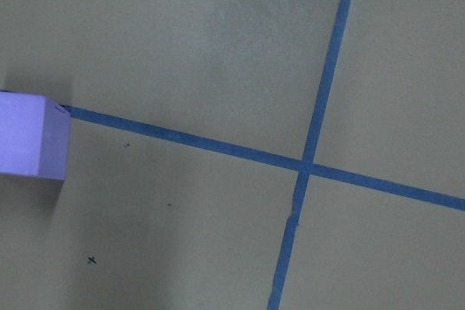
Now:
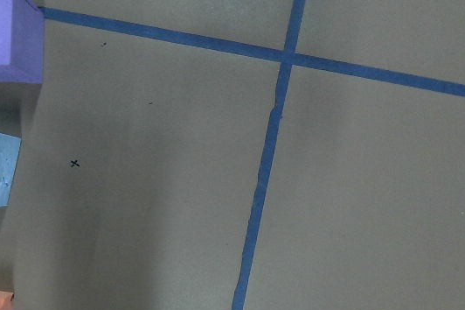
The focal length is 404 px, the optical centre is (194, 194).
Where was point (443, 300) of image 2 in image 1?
out of view
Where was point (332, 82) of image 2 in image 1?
[348, 192]
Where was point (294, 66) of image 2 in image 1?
[311, 176]
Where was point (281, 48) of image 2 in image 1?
[300, 158]
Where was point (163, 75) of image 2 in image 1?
[183, 178]
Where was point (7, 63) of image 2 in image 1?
[35, 173]
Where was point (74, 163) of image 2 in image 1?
[91, 260]
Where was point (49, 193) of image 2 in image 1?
[64, 288]
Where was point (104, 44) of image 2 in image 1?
[127, 144]
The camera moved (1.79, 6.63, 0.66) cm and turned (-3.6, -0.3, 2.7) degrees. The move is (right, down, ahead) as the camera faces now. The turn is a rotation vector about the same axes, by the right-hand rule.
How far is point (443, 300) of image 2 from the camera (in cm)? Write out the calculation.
In image 1: out of view, so can't triangulate
Depth by eye ≈ 35.9 cm
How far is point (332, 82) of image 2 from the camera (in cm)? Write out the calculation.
In image 1: (348, 192)
Lens distortion: small
Corrected for the turn = (348, 192) rotated by (3.6, 0.3, -2.7) degrees = (350, 159)
Disparity in y = 159 - 82 = 77 px
Pixels from centre = 159 - 194 = -35 px
Depth = (focal length · move down - pixels from centre · move ahead) / disparity = (404 · 6.63 - (-35) · 0.66) / 77 = (2678.52 - (-23.1)) / 77 = 2701.62 / 77 = 35.1 cm
